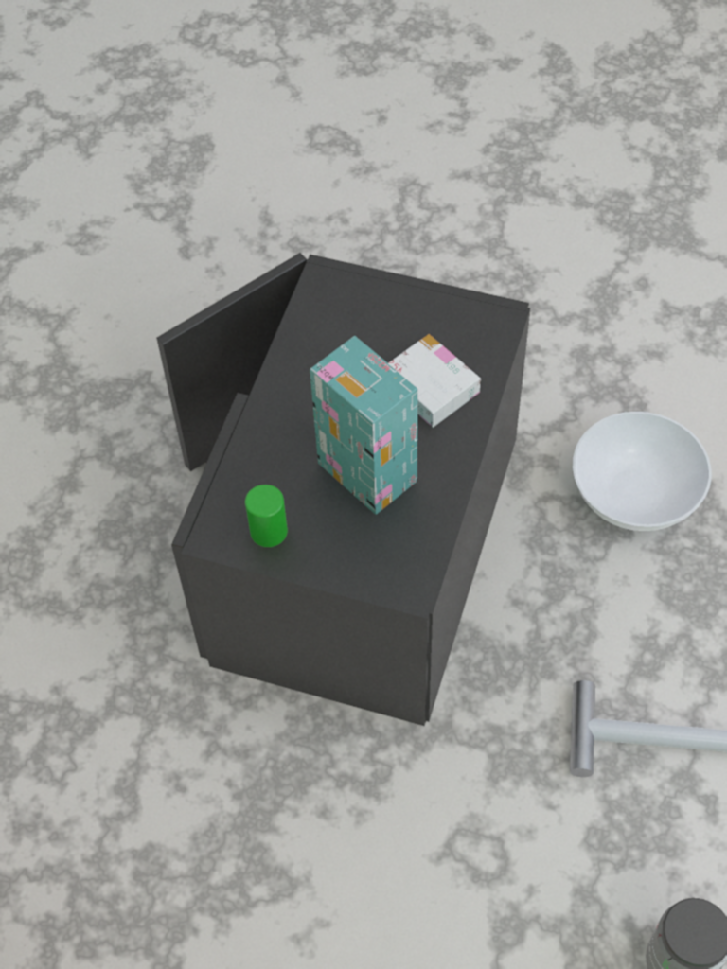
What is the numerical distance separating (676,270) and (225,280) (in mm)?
640

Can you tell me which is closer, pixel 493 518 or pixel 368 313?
pixel 368 313

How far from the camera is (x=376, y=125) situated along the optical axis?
231.2 cm

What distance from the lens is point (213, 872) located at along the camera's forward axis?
1.69 m

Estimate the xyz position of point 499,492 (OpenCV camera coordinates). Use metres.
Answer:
(0.175, 0.010, 1.944)

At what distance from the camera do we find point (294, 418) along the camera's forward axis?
1.69 m

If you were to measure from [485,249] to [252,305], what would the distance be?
0.49 metres

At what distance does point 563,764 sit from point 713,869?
20.1 centimetres

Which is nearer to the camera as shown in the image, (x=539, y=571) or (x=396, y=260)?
(x=539, y=571)

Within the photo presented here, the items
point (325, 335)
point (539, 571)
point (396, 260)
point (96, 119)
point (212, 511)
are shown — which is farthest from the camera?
point (96, 119)

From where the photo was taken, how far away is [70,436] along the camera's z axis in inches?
79.30

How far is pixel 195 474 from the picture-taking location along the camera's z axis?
1977mm

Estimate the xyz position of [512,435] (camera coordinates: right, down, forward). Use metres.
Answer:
(0.190, -0.062, 1.931)

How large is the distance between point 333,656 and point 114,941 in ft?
1.28

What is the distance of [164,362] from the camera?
1.79 metres

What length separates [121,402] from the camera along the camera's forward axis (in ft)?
6.70

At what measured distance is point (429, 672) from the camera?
1.67 meters
